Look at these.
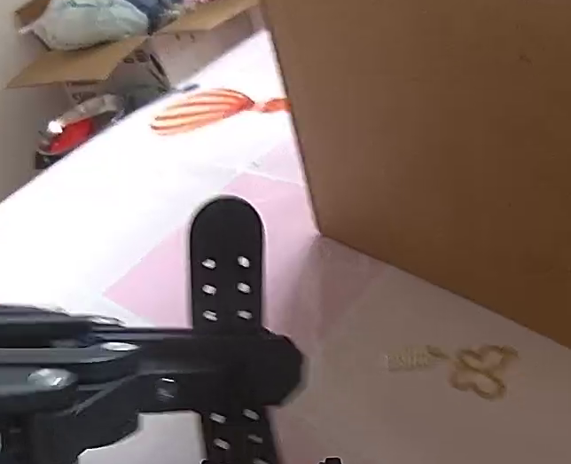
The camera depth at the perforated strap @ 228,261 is 15.8 centimetres.
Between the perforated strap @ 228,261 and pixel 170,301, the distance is 7.9 centimetres.
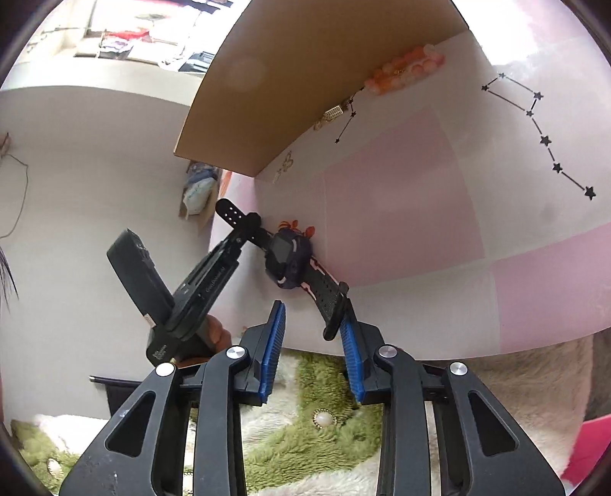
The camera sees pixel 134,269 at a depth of 18.7 centimetres.
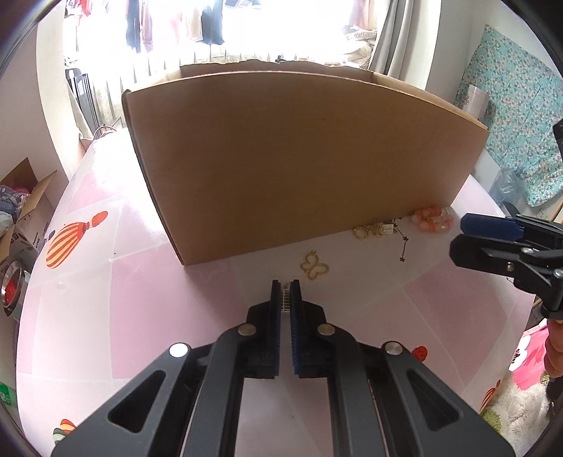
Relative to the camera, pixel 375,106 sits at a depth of 9.6 centimetres.
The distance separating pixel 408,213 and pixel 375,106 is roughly 14.0 centimetres.
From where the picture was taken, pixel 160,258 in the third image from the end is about 25.2 centimetres away.
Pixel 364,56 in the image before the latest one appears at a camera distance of 15.4 centimetres.
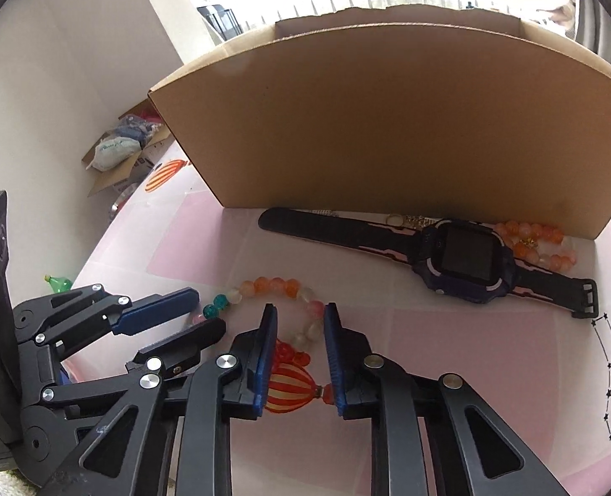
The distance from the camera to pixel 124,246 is 27.4 centimetres.
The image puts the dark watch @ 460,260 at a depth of 11.5 centimetres.
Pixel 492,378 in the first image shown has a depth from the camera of 16.4 centimetres.
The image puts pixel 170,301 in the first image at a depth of 22.7 centimetres.
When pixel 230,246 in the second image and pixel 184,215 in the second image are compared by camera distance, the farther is pixel 184,215 in the second image.
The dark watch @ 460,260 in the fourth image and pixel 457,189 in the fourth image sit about 3.9 centimetres from each other.
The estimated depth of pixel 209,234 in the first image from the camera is 15.9 centimetres.
